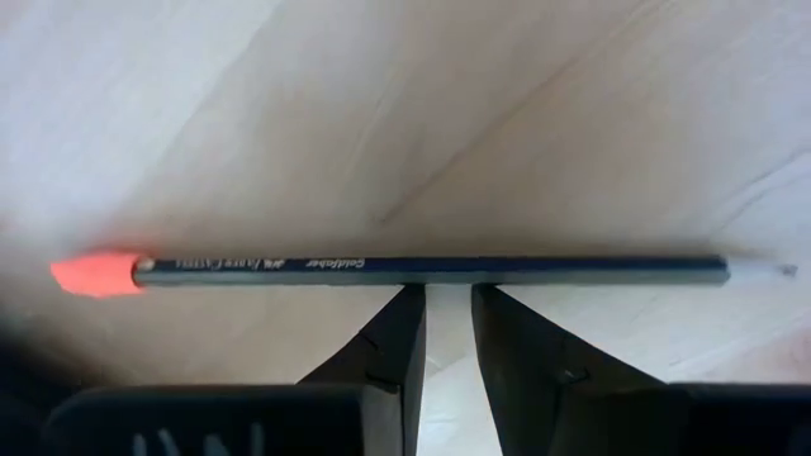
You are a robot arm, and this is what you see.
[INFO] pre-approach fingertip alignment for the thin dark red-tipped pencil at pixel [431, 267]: left by 0.5 cm / up by 1.3 cm
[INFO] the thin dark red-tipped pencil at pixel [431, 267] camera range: 10.1 cm
